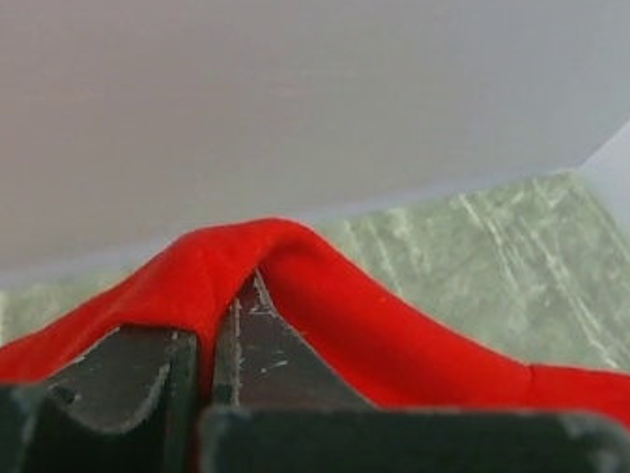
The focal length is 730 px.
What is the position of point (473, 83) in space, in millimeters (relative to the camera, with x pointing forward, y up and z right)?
(378, 79, 81)

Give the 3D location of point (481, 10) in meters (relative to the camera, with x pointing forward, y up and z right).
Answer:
(0.322, 0.100, 0.073)

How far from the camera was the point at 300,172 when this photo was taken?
0.348m

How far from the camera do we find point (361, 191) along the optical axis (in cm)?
40.8

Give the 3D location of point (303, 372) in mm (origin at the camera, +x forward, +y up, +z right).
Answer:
(87, -16, -1)

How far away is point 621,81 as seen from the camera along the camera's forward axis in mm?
509

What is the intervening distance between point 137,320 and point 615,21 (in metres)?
0.395

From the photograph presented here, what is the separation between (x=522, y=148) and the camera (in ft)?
1.664

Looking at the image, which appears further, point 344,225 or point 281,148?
point 344,225

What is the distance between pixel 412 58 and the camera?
12.69 inches

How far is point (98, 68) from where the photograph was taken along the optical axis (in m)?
0.216

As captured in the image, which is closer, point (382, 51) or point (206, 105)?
point (206, 105)

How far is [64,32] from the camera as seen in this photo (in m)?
0.197

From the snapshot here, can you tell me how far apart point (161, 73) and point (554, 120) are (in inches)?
13.32

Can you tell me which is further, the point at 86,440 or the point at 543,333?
the point at 543,333

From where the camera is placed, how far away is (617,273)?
53.5cm

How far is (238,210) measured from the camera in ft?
1.116

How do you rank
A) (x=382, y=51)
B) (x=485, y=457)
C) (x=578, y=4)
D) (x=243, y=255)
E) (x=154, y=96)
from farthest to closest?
(x=578, y=4) → (x=382, y=51) → (x=154, y=96) → (x=243, y=255) → (x=485, y=457)

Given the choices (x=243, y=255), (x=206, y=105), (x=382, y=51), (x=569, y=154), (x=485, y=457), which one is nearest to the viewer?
(x=485, y=457)

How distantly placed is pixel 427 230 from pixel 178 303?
343 mm

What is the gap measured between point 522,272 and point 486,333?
0.076 meters

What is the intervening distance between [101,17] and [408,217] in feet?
0.891

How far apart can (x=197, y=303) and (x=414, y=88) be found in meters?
0.257
